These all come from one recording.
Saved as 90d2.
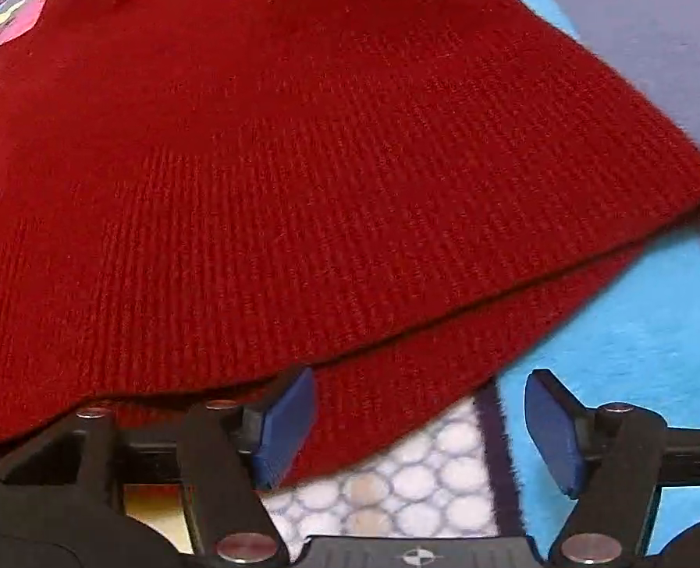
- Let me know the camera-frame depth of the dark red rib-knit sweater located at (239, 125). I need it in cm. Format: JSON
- {"answer_cm": 32.4}
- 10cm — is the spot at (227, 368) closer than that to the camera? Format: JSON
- {"answer": false}
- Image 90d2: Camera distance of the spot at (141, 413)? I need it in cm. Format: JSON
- {"answer_cm": 23.2}
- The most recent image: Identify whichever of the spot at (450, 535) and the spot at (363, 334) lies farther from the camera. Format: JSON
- {"answer": "spot at (363, 334)"}
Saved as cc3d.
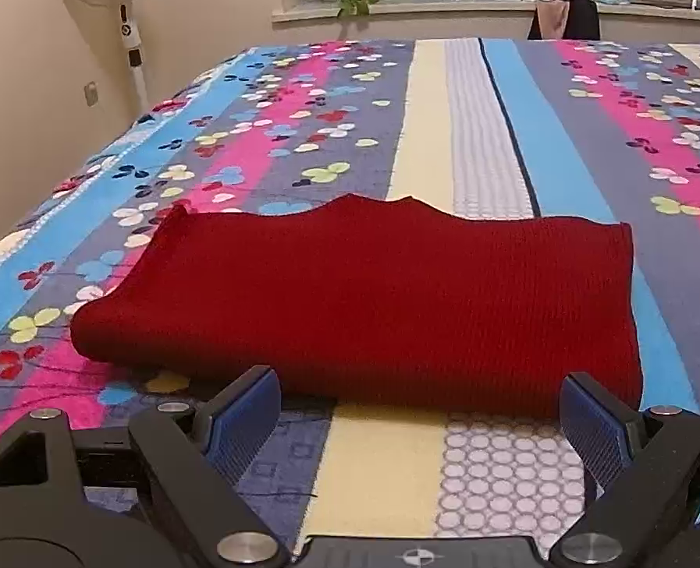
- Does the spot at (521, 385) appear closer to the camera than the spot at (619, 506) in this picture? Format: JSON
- {"answer": false}
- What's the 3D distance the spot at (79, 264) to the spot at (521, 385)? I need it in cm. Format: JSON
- {"answer_cm": 58.0}
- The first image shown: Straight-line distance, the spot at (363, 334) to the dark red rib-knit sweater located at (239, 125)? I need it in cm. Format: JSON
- {"answer_cm": 16.1}
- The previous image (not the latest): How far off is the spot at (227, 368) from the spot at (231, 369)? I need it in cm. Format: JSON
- {"answer_cm": 0.2}
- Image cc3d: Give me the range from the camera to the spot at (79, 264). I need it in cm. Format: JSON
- {"answer_cm": 72.2}
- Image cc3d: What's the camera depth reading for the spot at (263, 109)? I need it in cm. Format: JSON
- {"answer_cm": 120.7}
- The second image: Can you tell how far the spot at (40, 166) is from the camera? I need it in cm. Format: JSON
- {"answer_cm": 190.0}
